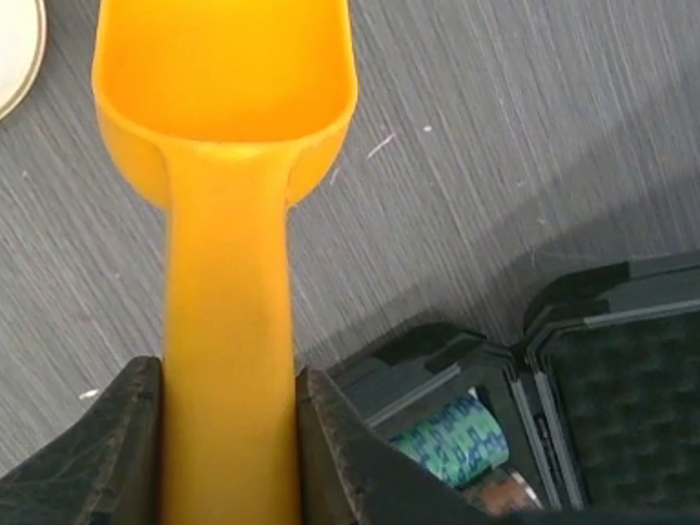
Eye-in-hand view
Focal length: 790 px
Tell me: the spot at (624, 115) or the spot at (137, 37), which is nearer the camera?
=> the spot at (137, 37)
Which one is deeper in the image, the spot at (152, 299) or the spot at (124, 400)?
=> the spot at (152, 299)
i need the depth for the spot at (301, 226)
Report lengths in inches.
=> 14.1 in
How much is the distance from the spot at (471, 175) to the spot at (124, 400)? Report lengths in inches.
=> 11.9 in
